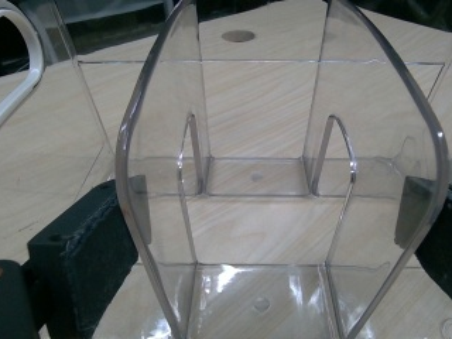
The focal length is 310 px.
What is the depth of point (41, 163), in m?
0.257
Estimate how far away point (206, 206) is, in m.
0.221
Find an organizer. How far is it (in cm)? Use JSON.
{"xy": [280, 132], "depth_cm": 28.5}
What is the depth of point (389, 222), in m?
0.091
